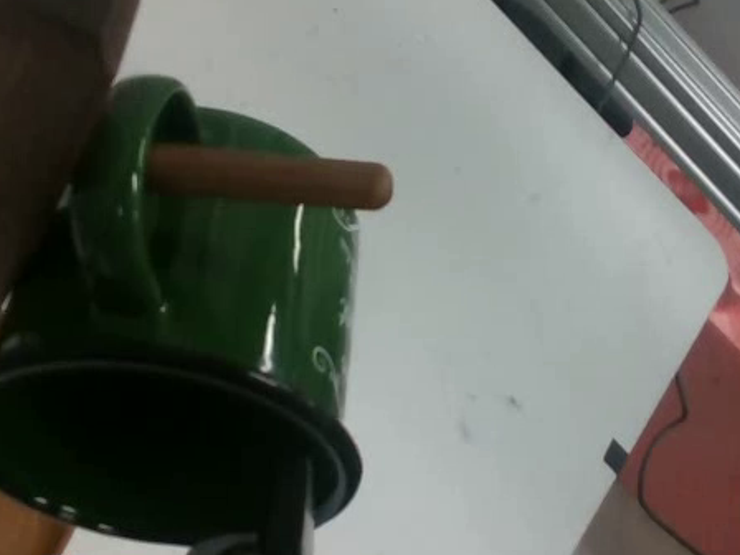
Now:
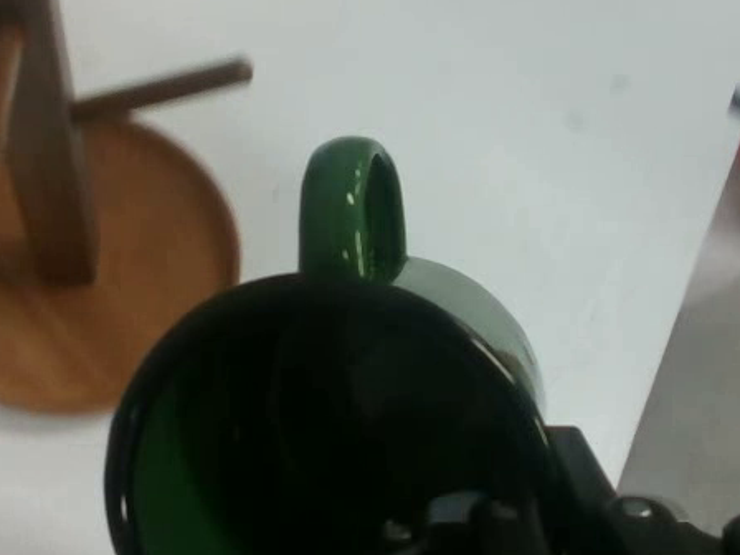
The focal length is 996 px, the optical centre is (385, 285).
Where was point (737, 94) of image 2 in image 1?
[611, 450]
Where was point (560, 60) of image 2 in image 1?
[463, 367]
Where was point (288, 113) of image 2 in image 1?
hidden
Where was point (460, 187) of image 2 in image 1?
hidden
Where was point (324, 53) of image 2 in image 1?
hidden
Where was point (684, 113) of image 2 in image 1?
[562, 453]
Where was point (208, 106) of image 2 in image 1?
hidden
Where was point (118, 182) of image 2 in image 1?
out of view
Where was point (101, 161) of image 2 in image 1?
out of view
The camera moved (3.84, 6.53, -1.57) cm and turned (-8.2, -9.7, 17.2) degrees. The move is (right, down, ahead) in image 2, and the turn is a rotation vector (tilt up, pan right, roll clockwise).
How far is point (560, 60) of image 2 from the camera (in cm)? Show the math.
In image 1: (463, 367)
Lens distortion: small
Without the rotation = (463, 367) rotated by (8.2, 9.7, -17.2) degrees = (634, 173)
Shift in y = 173 - 60 = 113 px
Pixels from centre = 173 - 285 = -112 px
Depth = (focal length * move down - pixels from centre * move ahead) / shift = (996 * 6.53 - (-112) * (-1.57)) / 113 = (6503.88 - 175.84) / 113 = 6328.04 / 113 = 56.0 cm
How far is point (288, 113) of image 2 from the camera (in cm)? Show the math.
In image 1: hidden, so can't triangulate
Depth ~ 51.2 cm
